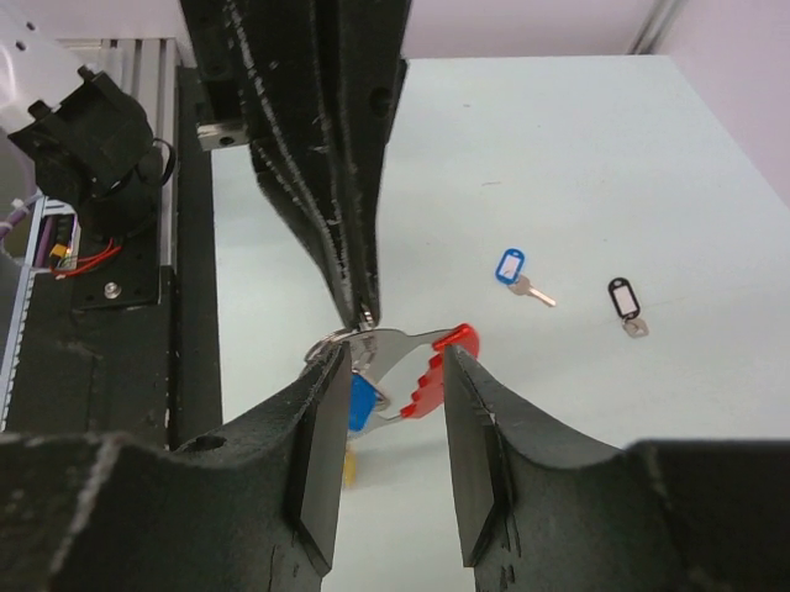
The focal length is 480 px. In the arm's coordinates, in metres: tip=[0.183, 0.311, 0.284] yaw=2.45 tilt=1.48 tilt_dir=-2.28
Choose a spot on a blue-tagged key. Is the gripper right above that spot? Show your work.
Blue-tagged key: pixel (509, 270)
Going straight down, the gripper lands at: (355, 513)
Gap right in the picture ≈ 0.146 m
Gap up in the picture ≈ 0.236 m
Picture right, in the arm's axes = (cos(yaw), sin(yaw)) = (cos(2.45), sin(2.45)) = (-0.770, 0.638)
Picture up, in the arm's axes = (-sin(yaw), cos(yaw)) = (-0.638, -0.770)
Move = gap right × picture right + gap up × picture up = 0.146 × (-0.770, 0.638) + 0.236 × (-0.638, -0.770) = (-0.263, -0.089) m
New position = tip + move = (0.183, 0.311) + (-0.263, -0.089) = (-0.080, 0.222) m
Length of the move = √((-0.263)² + (-0.089)²) = 0.278 m
Lined up (within 0.02 m)? 0.278 ≥ 0.02, so no
